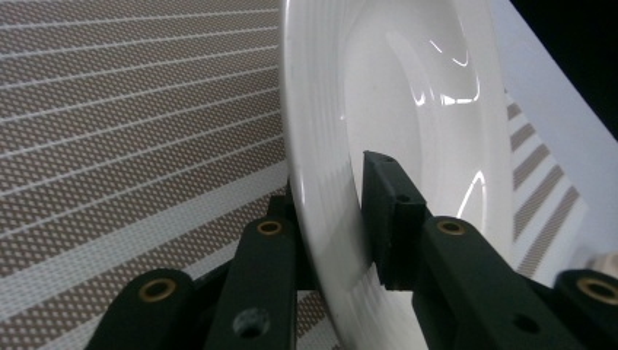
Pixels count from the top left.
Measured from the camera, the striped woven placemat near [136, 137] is 12.4 cm away.
